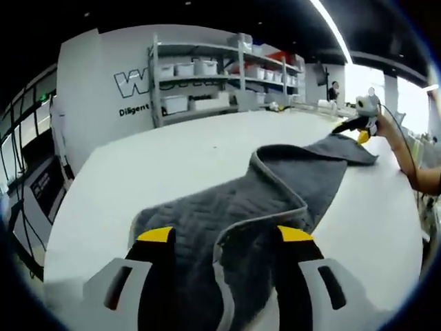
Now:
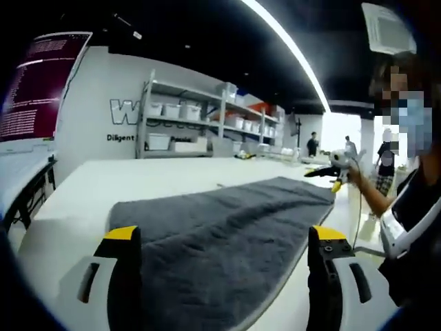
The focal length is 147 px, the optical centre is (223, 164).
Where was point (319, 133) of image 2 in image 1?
[341, 83]
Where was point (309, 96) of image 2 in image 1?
[329, 46]
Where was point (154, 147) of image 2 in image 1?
[173, 111]
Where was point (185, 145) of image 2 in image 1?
[205, 103]
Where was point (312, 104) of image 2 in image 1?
[333, 54]
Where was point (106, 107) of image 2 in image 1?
[111, 84]
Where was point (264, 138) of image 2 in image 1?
[288, 88]
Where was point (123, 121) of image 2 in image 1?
[133, 92]
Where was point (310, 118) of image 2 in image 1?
[331, 68]
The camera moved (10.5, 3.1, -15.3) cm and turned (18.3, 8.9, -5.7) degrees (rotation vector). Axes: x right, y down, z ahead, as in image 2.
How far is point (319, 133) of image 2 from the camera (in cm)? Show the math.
Same point in image 1: (341, 83)
Lens distortion: too large to triangulate
Depth ~ 501.0 cm
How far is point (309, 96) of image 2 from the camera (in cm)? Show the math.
Same point in image 1: (329, 46)
Lens distortion: too large to triangulate
Depth ~ 399.2 cm
